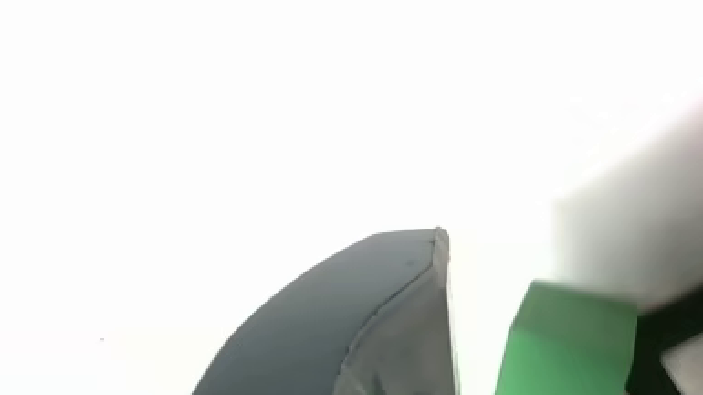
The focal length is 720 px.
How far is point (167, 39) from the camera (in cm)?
26.6
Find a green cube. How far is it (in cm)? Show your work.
Pixel: (561, 366)
Edges: (504, 354), (625, 383)
Apparent span = √((625 - 504)² + (383 - 354)²) = 124 px
True span ≈ 3.9 cm
Distance = focal length × true span / apparent span = 720 × 3.9 / 124 = 22.6 cm
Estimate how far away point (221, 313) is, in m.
0.31
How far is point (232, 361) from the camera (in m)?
0.09
